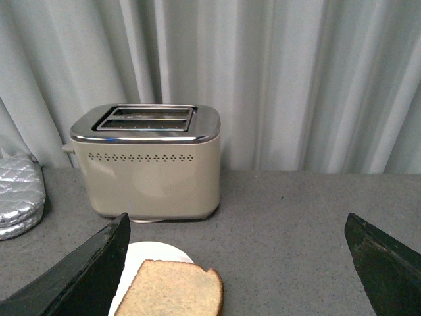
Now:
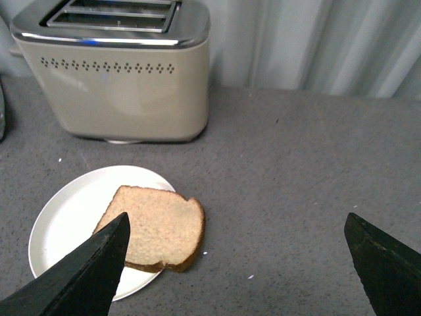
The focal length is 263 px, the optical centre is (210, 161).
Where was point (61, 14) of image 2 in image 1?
[107, 121]
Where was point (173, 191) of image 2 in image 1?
[193, 263]
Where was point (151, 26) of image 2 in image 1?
[174, 127]
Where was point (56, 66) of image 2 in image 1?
[99, 159]
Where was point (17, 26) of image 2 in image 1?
[74, 131]
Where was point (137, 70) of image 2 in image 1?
[164, 160]
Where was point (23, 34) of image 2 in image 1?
[78, 137]
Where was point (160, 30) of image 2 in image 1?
[182, 129]
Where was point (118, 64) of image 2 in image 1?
[148, 156]
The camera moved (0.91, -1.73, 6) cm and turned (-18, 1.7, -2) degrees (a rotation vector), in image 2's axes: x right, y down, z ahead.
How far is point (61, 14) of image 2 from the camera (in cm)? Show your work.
Same point in image 1: (107, 121)
Lens distortion: small
Without the rotation = (107, 121) rotated by (18, -1.7, 2) degrees = (89, 23)
Parallax in x = 89 − 61 = 28 px
Pixels from centre = 89 − 210 = -121 px
Depth = (focal length × move right − pixels from centre × move ahead) ÷ parallax = (263 × 0.91 − (-121) × 6) ÷ 28 = (239.33 − (-726)) ÷ 28 = 965.33 ÷ 28 = 34.5 cm
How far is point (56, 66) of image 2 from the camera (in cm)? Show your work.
Same point in image 1: (99, 159)
Lens distortion: small
Without the rotation = (99, 159) rotated by (18, -1.7, 2) degrees = (85, 68)
Parallax in x = 85 − 56 = 29 px
Pixels from centre = 85 − 210 = -125 px
Depth = (focal length × move right − pixels from centre × move ahead) ÷ parallax = (263 × 0.91 − (-125) × 6) ÷ 29 = (239.33 − (-750)) ÷ 29 = 989.33 ÷ 29 = 34.1 cm
